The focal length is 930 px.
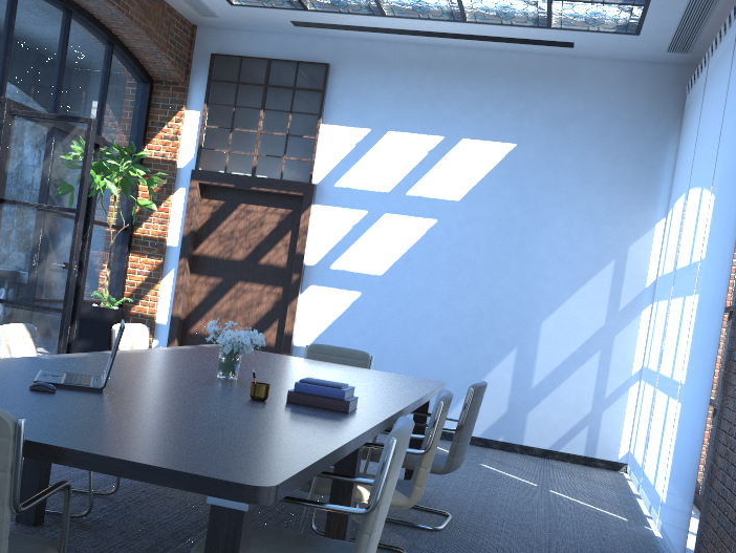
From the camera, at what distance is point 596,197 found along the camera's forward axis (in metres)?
9.37

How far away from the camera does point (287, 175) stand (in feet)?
32.6

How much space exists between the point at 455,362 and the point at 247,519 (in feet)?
23.3

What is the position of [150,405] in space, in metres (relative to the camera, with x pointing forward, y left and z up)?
(3.53, 0.84, -0.50)

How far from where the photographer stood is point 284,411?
392 cm

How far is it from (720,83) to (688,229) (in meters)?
1.14

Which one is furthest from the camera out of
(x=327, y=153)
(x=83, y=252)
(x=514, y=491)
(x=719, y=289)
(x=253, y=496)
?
(x=327, y=153)

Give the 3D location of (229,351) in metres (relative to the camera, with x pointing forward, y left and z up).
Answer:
(4.80, 0.72, -0.39)

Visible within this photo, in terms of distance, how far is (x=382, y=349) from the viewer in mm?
9696

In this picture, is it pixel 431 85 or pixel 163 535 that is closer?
pixel 163 535

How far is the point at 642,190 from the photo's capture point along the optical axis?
30.5 feet

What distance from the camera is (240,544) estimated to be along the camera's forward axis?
2.51 metres

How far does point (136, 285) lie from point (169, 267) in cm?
42

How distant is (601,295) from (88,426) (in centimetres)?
717

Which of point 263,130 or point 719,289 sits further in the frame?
point 263,130

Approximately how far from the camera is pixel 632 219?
9.30 metres

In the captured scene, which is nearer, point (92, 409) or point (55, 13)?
point (92, 409)

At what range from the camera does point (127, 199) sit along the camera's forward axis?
1016 centimetres

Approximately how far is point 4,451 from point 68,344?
281 inches

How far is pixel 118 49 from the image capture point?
9446 mm

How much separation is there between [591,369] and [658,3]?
11.5 feet

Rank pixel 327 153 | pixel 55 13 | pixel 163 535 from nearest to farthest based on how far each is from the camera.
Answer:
pixel 163 535, pixel 55 13, pixel 327 153

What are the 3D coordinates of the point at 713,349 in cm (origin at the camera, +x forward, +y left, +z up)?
(556, -203, -44)
